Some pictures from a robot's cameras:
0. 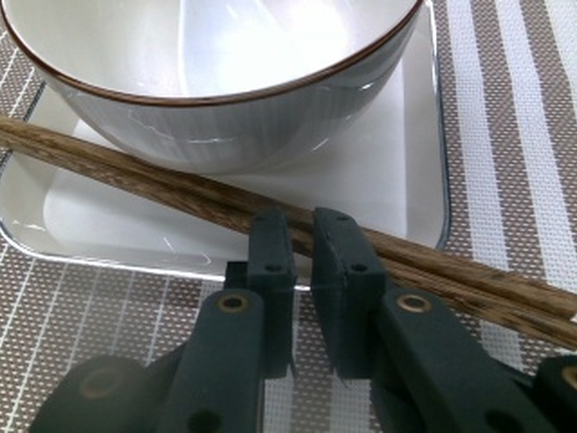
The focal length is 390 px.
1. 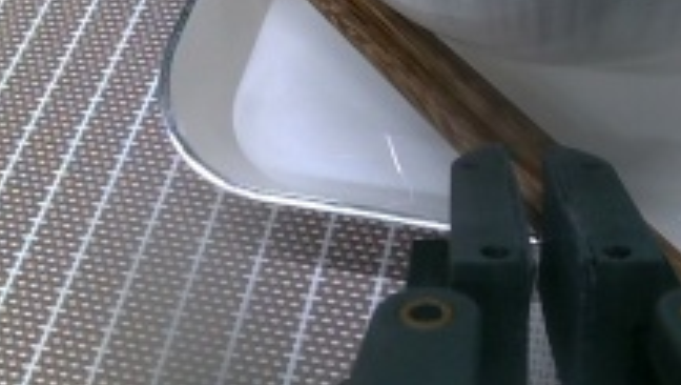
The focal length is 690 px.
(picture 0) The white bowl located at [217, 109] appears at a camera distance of 3.2 in.
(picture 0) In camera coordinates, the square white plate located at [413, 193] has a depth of 5.6 in.
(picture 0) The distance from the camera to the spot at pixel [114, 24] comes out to 5.1 in.
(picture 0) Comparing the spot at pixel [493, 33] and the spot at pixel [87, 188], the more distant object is the spot at pixel [493, 33].
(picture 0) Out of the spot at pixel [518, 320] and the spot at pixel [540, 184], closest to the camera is the spot at pixel [518, 320].
